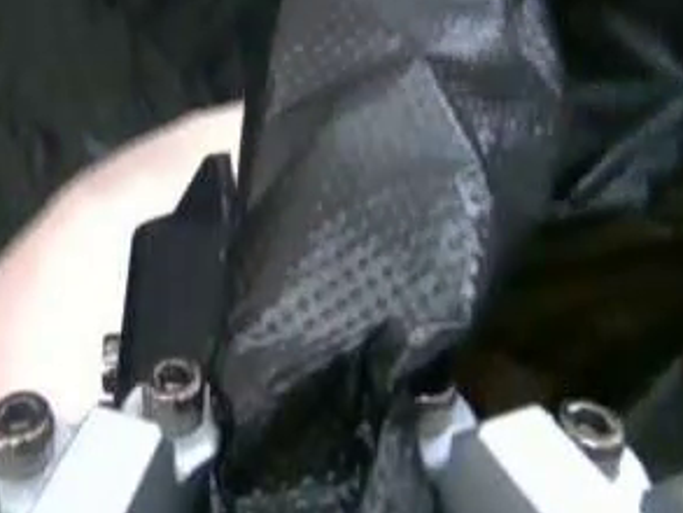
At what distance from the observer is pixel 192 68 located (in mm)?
342

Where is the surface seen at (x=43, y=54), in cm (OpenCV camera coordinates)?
(-12.3, -6.3, 29.6)

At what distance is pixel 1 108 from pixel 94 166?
2.35 inches

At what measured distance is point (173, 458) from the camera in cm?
8.8

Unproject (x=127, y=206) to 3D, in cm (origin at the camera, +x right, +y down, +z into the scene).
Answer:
(-10.6, -1.8, 36.3)

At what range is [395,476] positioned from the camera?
3.69 inches

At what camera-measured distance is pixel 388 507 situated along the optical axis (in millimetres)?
92

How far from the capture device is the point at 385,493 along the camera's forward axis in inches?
3.65

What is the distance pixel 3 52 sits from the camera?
0.281 m

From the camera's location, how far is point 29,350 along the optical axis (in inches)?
13.49

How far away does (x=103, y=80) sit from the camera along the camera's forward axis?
0.320 m

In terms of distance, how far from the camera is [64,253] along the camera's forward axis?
1.135 feet

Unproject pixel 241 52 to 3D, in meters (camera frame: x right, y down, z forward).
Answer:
(-0.047, -0.072, 0.353)
